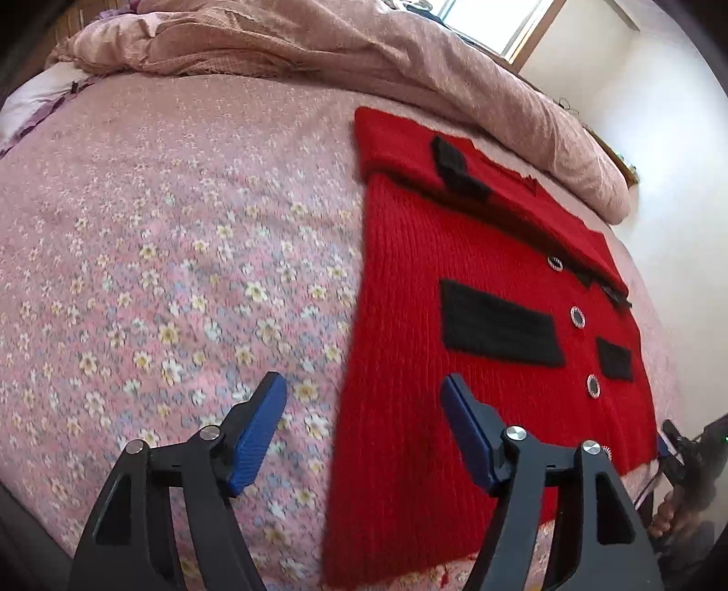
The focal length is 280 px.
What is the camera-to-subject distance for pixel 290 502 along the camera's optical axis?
3.48 inches

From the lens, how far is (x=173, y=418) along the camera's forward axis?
0.09m

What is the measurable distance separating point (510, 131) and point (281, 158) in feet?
1.61

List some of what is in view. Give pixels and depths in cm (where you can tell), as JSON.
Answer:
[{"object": "small red knitted cardigan", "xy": [409, 328], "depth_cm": 14.4}, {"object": "pink floral bedsheet", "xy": [159, 254], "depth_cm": 12.0}, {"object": "rolled pink quilt", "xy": [364, 59]}]

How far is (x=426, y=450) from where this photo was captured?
4.42 inches

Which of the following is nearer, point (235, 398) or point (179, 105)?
point (235, 398)

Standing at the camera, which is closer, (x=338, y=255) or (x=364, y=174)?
(x=338, y=255)

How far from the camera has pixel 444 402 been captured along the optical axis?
4.25 inches

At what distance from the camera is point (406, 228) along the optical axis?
18.3 cm

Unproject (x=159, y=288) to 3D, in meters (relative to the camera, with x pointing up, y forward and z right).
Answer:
(0.008, 0.112, -0.102)

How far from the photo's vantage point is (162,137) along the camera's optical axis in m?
0.17

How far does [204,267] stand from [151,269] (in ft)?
0.10

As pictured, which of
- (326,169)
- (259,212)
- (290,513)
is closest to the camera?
(290,513)

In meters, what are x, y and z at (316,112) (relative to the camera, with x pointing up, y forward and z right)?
(0.234, 0.276, -0.057)

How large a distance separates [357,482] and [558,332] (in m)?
0.19

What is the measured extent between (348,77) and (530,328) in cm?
45.5

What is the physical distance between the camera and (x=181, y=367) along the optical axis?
0.10m

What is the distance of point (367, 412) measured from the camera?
0.12 metres
